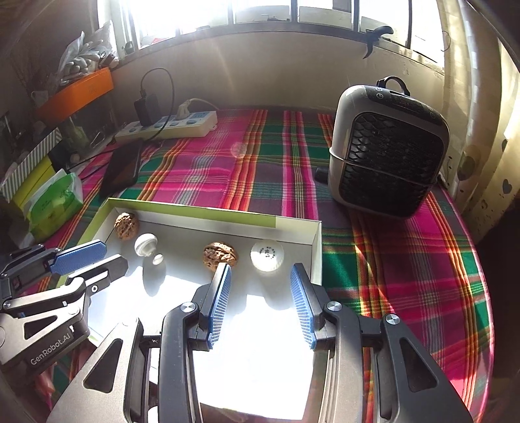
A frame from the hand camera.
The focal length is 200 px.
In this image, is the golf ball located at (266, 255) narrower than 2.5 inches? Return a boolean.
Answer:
True
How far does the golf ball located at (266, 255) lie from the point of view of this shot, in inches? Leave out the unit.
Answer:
6.2
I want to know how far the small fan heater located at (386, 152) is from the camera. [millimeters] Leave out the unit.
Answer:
144
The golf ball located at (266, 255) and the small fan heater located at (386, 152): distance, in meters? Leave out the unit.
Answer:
0.139
